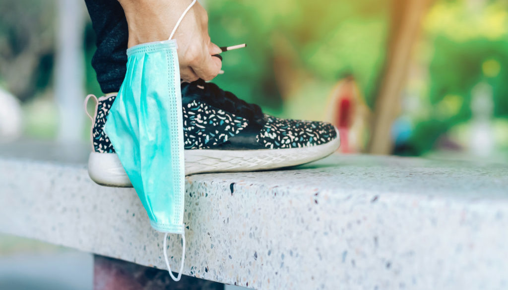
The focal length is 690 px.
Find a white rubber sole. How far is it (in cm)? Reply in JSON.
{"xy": [214, 160], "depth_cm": 74.2}
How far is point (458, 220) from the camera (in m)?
0.565
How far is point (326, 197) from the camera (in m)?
0.624
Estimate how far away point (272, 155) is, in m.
0.762
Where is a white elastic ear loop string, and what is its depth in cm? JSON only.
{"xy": [167, 260], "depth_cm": 72.6}
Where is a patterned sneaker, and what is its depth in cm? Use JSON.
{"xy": [221, 137], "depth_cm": 73.5}
